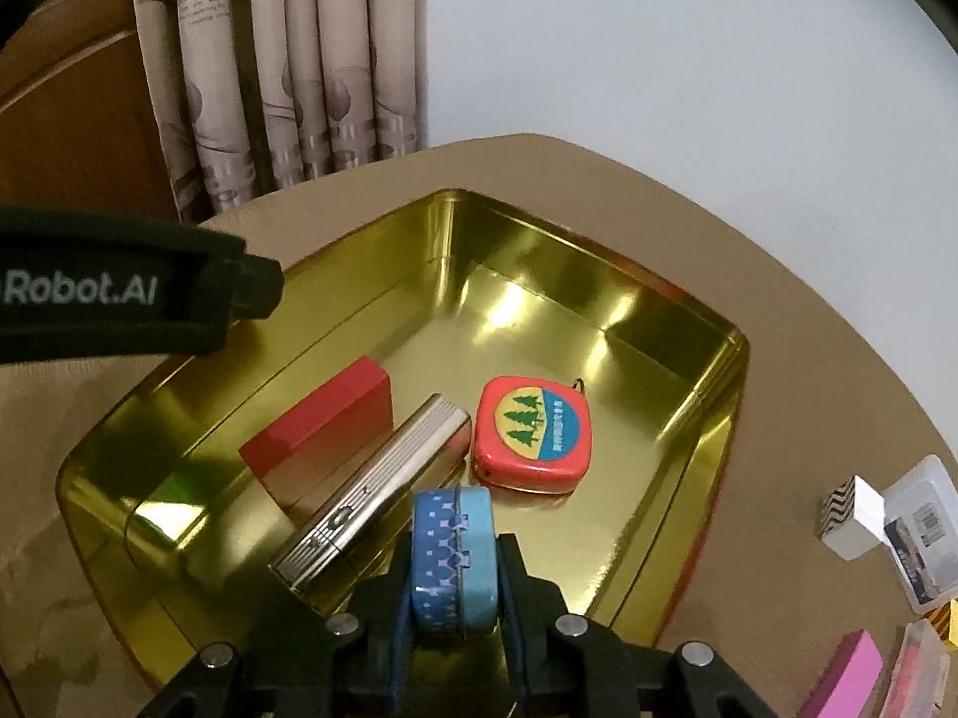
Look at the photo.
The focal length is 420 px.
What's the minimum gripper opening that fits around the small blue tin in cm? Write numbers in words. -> Two centimetres
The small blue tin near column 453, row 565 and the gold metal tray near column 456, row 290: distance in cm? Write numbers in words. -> Eighteen centimetres
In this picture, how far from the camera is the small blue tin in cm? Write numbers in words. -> Ten centimetres
